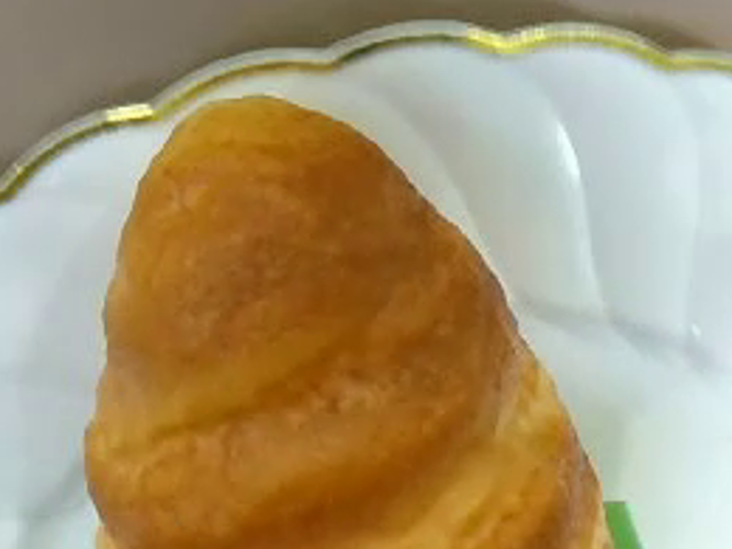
depth from camera for the spot at pixel (556,229)
A rough figure will do.
Answer:
~124 mm
Estimate how far from the lens the spot at pixel (482,206) is. A rough figure will do.
Answer:
~122 mm
How far is the spot at pixel (522,496) from me, looking through this camera? A rough figure will do.
Answer:
~105 mm
Does the spot at pixel (249,215) or the spot at pixel (572,175) sit farther from the camera?
Answer:
the spot at pixel (572,175)
Estimate how far from the lens the spot at pixel (693,510) is. A rough figure will do.
Answer:
~150 mm
How far away does the spot at pixel (49,536) sit from the point where this was shot? A rough figure will do.
Answer:
~138 mm
How far is it from the spot at pixel (572,175) over to the spot at pixel (522,496)? A rough figure will do.
Answer:
~39 mm
